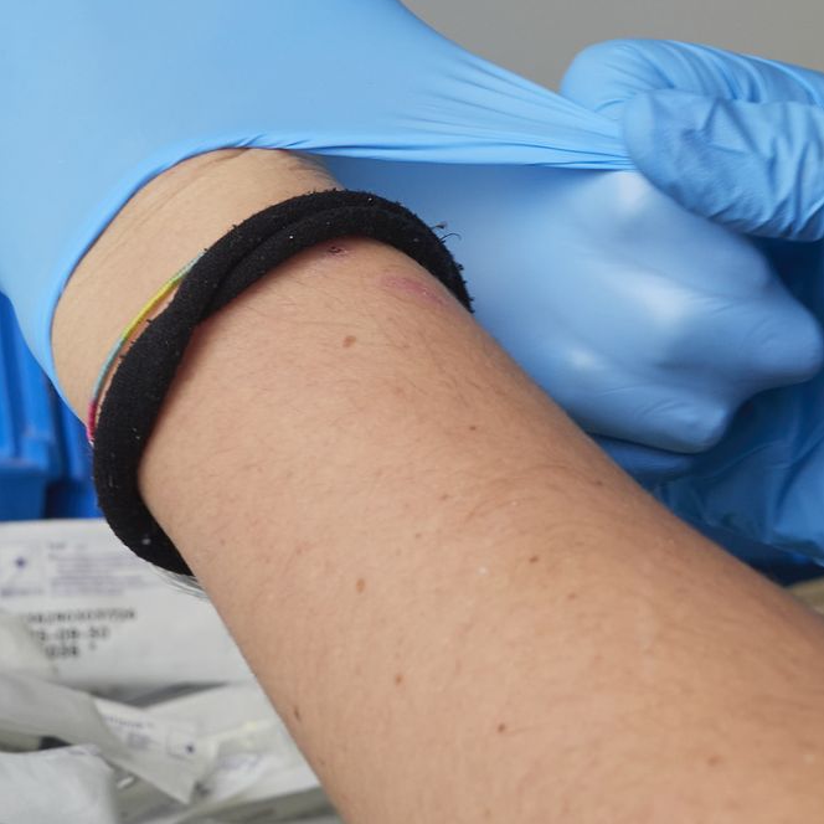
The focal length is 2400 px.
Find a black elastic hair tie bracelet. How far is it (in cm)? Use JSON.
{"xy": [209, 298], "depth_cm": 37.7}
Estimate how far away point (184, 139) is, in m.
0.435
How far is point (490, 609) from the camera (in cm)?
33.2
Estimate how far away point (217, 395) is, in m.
0.373
